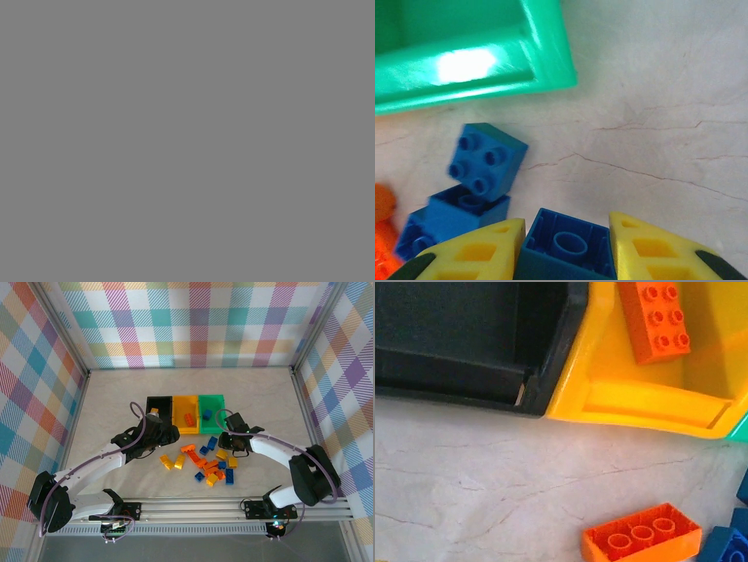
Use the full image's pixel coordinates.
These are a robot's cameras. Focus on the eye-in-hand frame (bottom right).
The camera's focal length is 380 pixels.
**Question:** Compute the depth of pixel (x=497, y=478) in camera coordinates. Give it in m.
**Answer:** about 0.213 meters

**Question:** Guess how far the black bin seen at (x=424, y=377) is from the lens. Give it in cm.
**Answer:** about 17.2 centimeters

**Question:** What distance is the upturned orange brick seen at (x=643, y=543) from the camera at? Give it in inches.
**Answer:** about 8.3 inches

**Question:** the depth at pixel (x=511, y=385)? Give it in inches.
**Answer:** about 7.2 inches

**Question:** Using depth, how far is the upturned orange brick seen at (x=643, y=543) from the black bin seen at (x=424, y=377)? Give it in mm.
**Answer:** about 144 millimeters

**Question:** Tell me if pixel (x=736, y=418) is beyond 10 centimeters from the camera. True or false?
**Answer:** true

